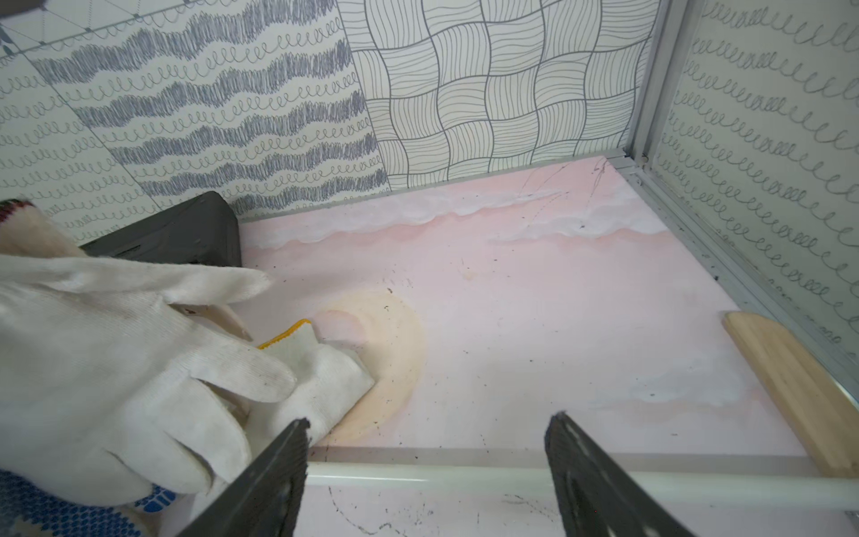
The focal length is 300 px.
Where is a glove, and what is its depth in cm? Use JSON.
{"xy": [108, 405], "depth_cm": 17.5}
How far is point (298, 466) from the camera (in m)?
0.088
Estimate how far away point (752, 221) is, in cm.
32.0
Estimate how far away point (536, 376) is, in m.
0.246
